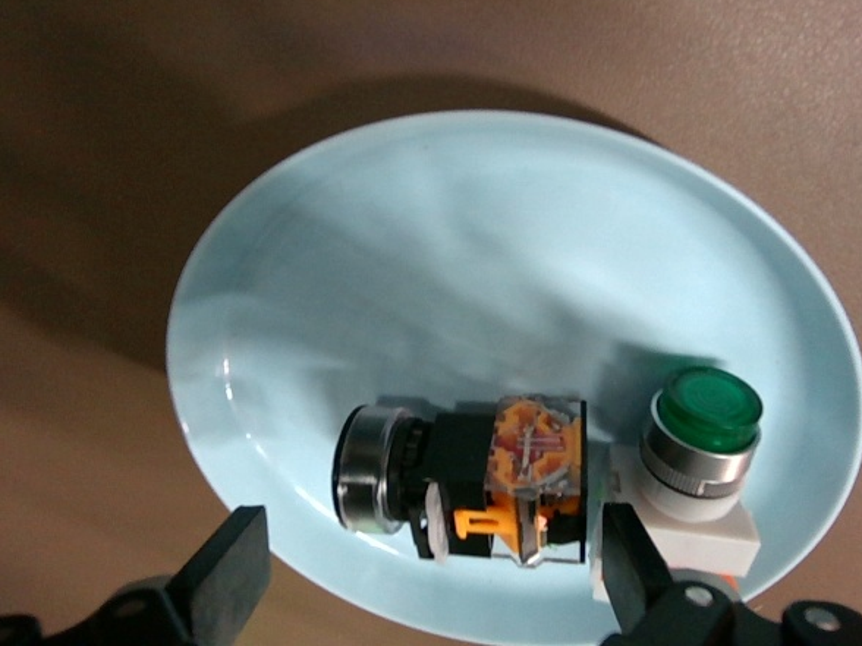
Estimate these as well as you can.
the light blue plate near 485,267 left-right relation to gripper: Right
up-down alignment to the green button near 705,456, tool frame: 2.9 centimeters up
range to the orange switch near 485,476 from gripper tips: 3.5 centimeters
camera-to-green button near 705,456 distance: 13.0 centimeters
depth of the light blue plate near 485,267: 14.1 centimeters
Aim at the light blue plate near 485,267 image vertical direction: Up
